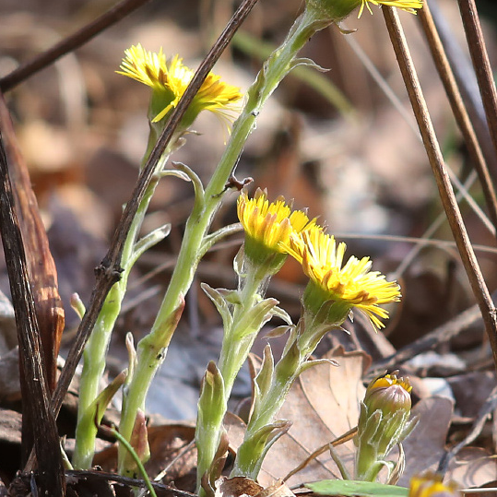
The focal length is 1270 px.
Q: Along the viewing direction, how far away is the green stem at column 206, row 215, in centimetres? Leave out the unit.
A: 25.2
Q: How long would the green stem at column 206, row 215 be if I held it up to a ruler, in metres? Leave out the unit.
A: 0.091
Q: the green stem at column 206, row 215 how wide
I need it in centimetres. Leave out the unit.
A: 0.4
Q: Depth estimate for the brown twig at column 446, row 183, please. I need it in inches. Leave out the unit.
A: 10.2
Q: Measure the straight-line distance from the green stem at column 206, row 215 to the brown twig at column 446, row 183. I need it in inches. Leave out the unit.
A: 1.9
